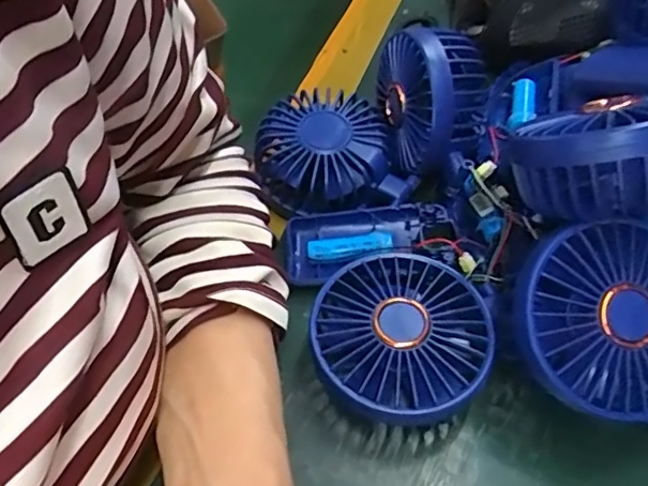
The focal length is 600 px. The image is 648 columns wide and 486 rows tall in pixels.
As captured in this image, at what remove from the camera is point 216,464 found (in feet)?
0.71

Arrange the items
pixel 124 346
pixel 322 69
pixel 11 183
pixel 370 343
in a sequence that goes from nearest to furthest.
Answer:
pixel 11 183 < pixel 124 346 < pixel 370 343 < pixel 322 69

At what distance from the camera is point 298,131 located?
1.204 feet

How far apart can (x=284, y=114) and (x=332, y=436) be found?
19.2 centimetres

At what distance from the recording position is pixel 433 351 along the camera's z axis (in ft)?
0.93

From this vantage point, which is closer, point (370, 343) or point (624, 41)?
point (370, 343)

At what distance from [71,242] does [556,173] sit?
7.77 inches

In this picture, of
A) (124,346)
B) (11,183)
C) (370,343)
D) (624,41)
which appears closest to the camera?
(11,183)

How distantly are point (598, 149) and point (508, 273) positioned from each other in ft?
0.35

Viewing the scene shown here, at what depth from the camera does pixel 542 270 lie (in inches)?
10.25

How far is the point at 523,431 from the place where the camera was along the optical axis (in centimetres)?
29.9

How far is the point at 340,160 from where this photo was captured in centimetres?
35.9

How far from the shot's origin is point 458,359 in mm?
281

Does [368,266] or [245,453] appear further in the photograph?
[368,266]

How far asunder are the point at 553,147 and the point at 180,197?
6.72 inches

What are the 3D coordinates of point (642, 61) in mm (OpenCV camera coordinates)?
(167, -96, 328)

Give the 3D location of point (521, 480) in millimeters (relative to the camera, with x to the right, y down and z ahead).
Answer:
(92, 111, 289)

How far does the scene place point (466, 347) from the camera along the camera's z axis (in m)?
0.28

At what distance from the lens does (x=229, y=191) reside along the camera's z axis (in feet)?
0.99

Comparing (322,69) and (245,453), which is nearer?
(245,453)

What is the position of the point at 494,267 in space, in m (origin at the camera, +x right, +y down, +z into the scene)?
(0.095, 0.014, 0.344)

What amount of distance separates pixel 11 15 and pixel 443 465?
25.7cm

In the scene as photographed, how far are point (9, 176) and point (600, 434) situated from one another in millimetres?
281
